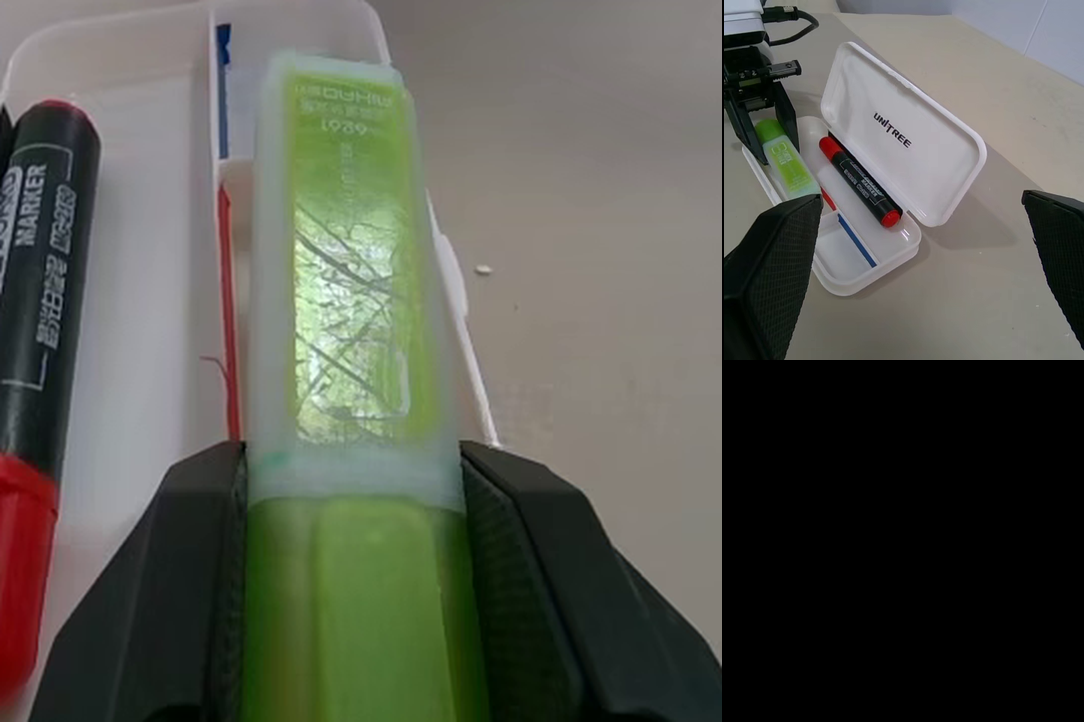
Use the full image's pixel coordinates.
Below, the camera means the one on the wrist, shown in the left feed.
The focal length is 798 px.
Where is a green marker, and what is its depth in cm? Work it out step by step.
Location: (349, 355)
Edge pixels: (248, 458), (459, 458)
Size in the image = 459 - 248 = 211 px
Physical size ≈ 2.6 cm
Distance = focal length × physical size / size in the image = 798 × 2.6 / 211 = 9.8 cm
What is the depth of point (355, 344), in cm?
10.5
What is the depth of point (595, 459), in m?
0.131
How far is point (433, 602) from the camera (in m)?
0.084
